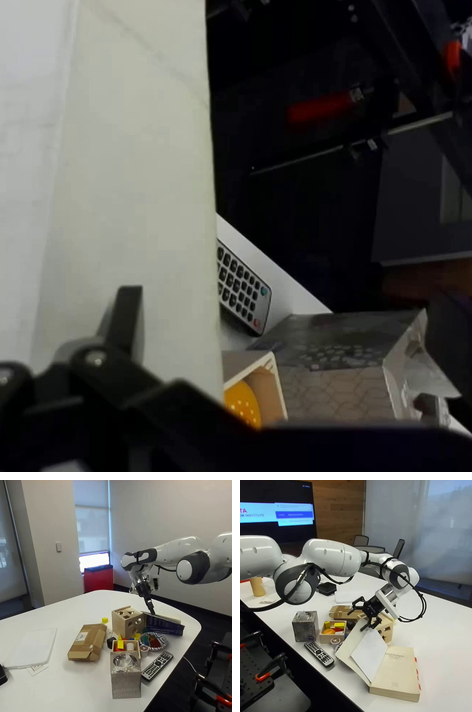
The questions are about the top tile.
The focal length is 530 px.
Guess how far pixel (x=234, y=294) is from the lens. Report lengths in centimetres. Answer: 44.6cm
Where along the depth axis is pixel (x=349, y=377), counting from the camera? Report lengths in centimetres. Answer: 41.1cm
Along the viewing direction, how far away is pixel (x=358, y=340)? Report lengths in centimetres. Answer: 44.7cm
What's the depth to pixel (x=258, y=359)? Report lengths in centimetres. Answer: 39.4cm
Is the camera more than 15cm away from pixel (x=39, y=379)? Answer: No
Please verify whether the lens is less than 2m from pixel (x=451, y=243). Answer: No
